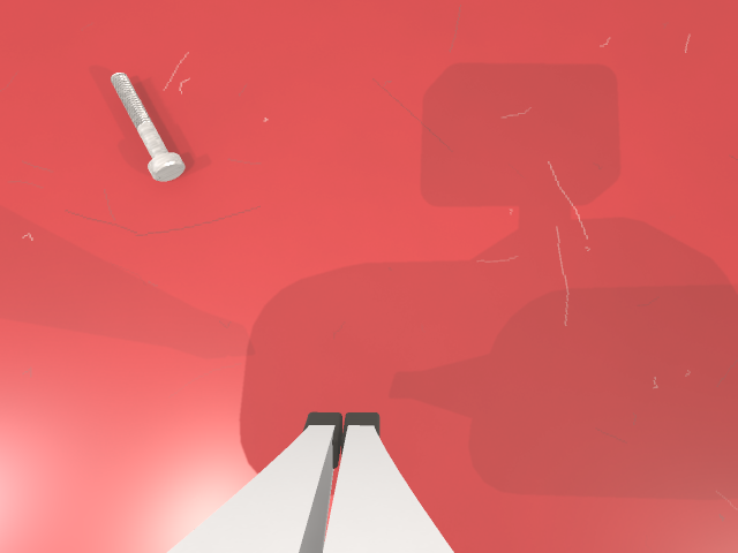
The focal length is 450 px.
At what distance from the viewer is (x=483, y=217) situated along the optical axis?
167 mm

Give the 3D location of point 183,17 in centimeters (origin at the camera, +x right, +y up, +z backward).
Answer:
(-7.2, 10.0, -17.5)

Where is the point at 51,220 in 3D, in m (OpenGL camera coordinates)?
(-0.111, 0.020, -0.158)

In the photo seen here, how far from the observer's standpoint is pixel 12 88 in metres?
0.166

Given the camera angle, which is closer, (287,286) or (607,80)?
(287,286)

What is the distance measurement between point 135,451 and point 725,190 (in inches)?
9.20

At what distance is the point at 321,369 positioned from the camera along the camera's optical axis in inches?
6.08

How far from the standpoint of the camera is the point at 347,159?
16.8 centimetres

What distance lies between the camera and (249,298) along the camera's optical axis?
0.516 feet

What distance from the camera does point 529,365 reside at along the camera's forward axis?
0.159 metres

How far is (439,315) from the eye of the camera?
0.160m

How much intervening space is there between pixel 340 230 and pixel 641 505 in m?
0.139

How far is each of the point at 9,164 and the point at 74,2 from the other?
0.068m

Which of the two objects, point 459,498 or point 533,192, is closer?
point 459,498

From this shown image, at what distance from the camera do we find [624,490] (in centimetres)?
15.3

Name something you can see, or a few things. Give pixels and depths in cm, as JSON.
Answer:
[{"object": "bolt", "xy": [162, 159], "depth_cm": 15.2}]

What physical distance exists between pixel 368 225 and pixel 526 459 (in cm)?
9.7
